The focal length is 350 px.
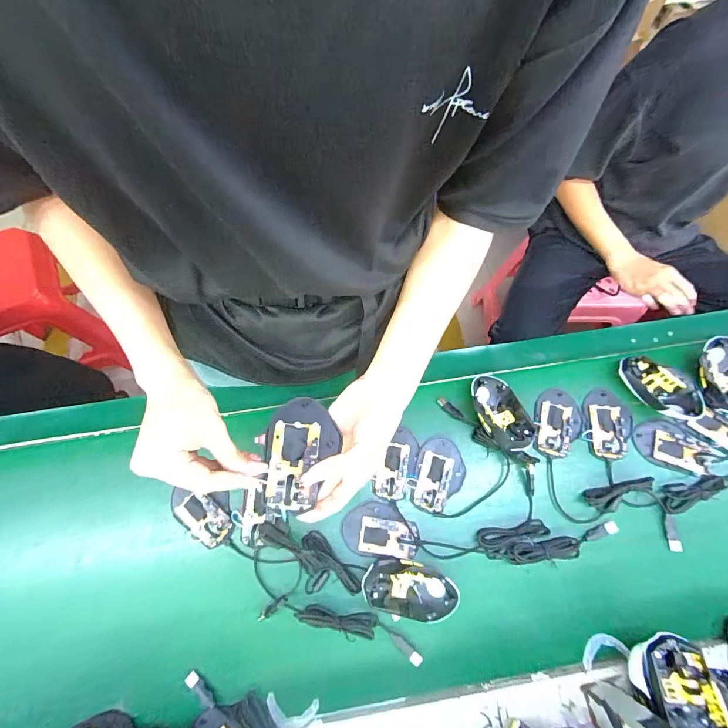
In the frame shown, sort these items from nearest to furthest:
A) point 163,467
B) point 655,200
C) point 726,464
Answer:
1. point 163,467
2. point 726,464
3. point 655,200

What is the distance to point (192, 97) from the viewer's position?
0.540 ft

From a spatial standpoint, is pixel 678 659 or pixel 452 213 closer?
pixel 452 213

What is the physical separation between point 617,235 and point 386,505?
28.08 inches

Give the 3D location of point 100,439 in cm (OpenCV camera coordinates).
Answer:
(-41.9, 12.0, 55.6)

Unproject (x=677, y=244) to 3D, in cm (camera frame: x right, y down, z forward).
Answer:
(72.7, -27.7, 81.1)

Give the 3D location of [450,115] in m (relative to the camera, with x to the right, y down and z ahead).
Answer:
(0.055, -0.158, 0.222)

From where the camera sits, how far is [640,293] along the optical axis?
700 mm

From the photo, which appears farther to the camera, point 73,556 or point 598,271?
point 598,271

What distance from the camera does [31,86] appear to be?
167 millimetres

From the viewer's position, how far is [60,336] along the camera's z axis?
4.765 feet

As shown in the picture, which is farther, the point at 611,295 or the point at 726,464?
the point at 611,295

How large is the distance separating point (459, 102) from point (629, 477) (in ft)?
1.818

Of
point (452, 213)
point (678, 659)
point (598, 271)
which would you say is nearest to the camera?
point (452, 213)

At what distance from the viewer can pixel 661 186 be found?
2.298ft

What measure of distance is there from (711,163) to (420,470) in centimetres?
75.8

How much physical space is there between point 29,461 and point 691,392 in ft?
3.487

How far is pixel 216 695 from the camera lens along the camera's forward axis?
1.412 feet

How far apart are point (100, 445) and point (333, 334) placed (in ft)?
1.459

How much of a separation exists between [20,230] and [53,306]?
0.700 feet

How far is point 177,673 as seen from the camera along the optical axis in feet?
1.441

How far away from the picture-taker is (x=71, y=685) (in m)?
0.442

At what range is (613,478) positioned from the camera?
0.521m
